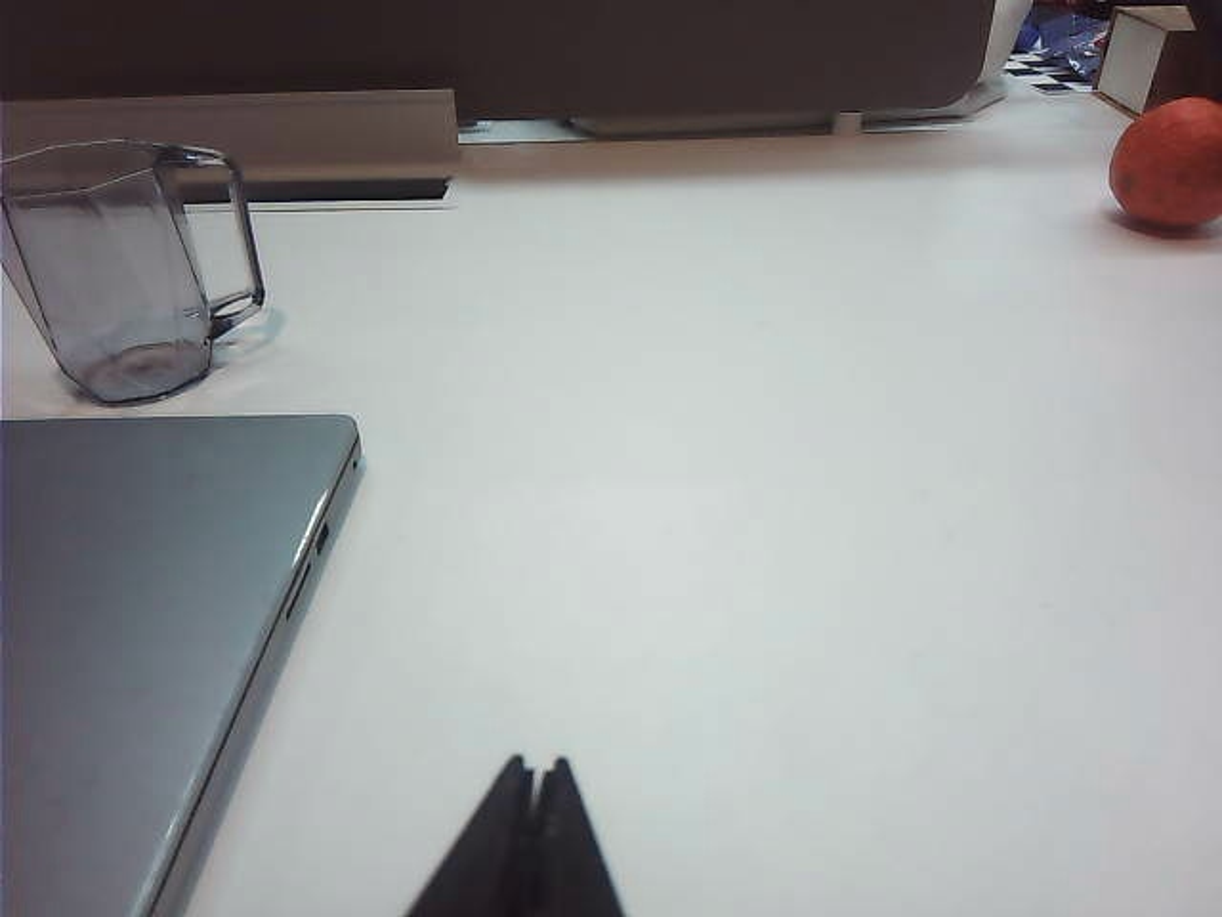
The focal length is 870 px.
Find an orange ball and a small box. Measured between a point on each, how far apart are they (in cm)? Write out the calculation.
Orange ball: at (1169, 161), depth ≈ 51.7 cm
Small box: at (1156, 54), depth ≈ 73.0 cm
Gap across the image ≈ 20.5 cm
Depth gap = 73.0 − 51.7 = 21.3 cm
Straight-line distance = √(gap across the image² + depth gap²) = √(20.5² + 21.3²) = 29.6 cm
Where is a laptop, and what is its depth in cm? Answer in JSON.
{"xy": [144, 612], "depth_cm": 26.9}
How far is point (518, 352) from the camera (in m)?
0.44
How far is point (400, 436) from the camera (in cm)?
38.0
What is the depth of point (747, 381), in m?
0.41
